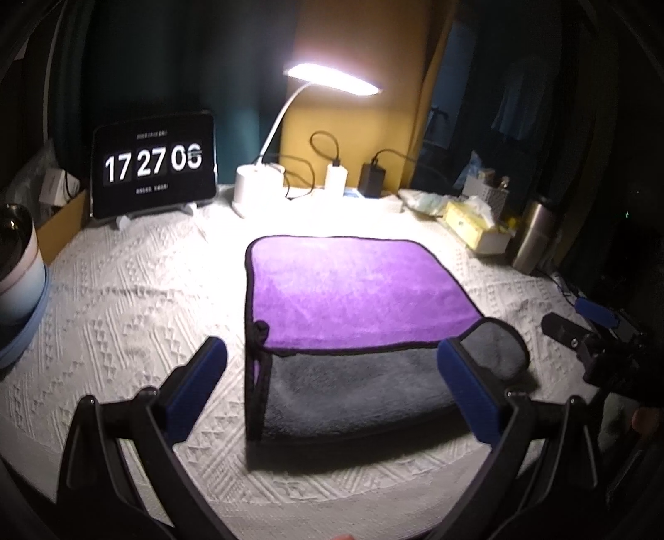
**Question:** How far back from the lens is point 487,217?
A: 41 cm
B: 80 cm
**Answer:** A: 41 cm

**Question:** Compute the depth of point 213,65 in camera coordinates.
A: 148 cm
B: 16 cm
C: 33 cm
D: 70 cm
**Answer:** C: 33 cm

**Question:** Camera-to-point 250,124 range?
A: 74 cm
B: 43 cm
**Answer:** B: 43 cm

**Question:** Measure point 477,327 to point 250,124, straight line.
A: 93 cm
B: 52 cm
**Answer:** B: 52 cm

**Question:** Given point 513,349 and point 380,291, return the one closer to the camera.
A: point 513,349
B: point 380,291
**Answer:** A: point 513,349

**Question:** Please tell me the depth of point 477,327 as seen from the camera.
A: 26 cm
B: 48 cm
C: 14 cm
D: 8 cm
**Answer:** A: 26 cm

**Question:** Where along the depth axis is point 395,69, counting from the camera?
A: 37 cm
B: 19 cm
**Answer:** A: 37 cm

**Question:** Point 380,291 from point 395,69, distance?
A: 43 cm
B: 65 cm
**Answer:** A: 43 cm

